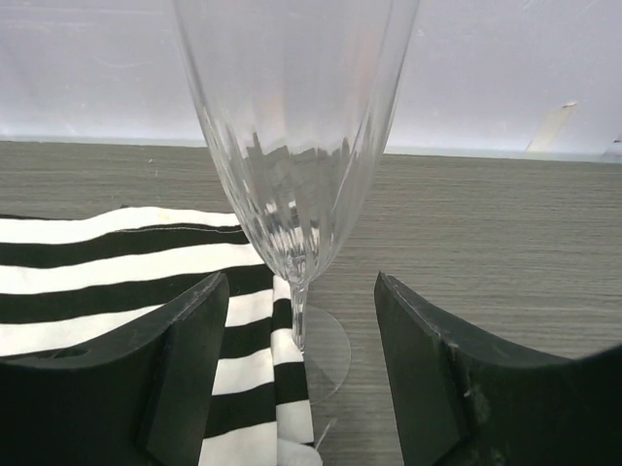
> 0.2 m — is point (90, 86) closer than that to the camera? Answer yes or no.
no
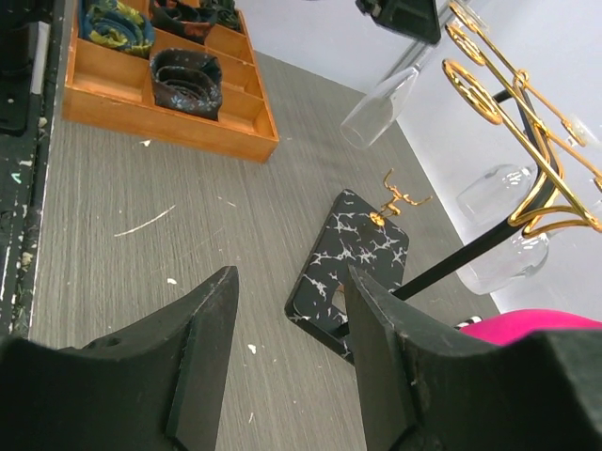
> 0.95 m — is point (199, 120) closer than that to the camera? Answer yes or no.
yes
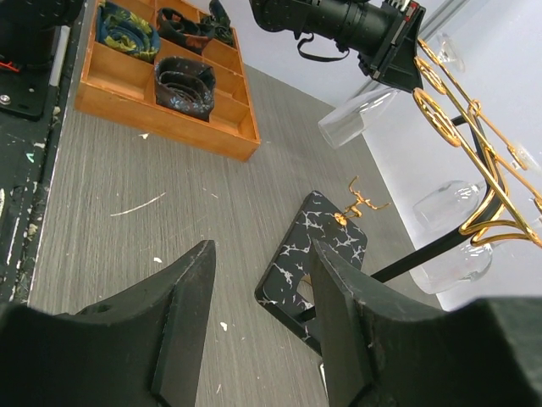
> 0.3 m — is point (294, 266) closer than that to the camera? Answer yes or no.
no
